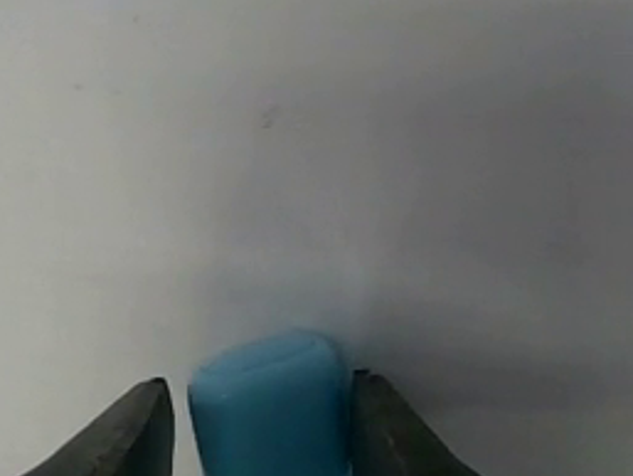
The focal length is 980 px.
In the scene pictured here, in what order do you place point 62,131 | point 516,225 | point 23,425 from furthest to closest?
point 23,425 > point 62,131 > point 516,225

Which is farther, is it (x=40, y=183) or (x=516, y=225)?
(x=40, y=183)

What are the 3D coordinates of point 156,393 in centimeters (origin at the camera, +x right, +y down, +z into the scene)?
(-2.3, 2.2, 13.6)

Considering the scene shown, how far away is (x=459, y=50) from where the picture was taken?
131 mm

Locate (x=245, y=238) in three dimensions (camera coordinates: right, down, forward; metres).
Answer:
(-0.011, 0.000, 0.154)

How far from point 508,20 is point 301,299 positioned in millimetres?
52

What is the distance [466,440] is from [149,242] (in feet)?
0.199

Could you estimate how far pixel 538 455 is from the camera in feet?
0.462

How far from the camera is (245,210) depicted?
6.00 inches

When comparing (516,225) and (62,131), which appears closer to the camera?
(516,225)

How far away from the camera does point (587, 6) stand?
0.123 m

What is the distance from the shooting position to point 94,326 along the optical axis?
17.2cm

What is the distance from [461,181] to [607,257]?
22mm

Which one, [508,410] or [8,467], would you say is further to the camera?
[8,467]

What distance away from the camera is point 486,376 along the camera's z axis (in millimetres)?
141

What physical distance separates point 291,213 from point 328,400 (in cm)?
2.9

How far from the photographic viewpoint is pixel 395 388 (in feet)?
0.446

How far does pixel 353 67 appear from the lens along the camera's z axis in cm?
13.8

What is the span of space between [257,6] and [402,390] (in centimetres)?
6.1

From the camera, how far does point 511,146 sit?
13.1cm

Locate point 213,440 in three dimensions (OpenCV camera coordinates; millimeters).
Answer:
(-14, 28, 135)

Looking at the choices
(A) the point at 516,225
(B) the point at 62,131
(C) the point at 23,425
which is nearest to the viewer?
(A) the point at 516,225

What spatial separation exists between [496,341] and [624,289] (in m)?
0.020
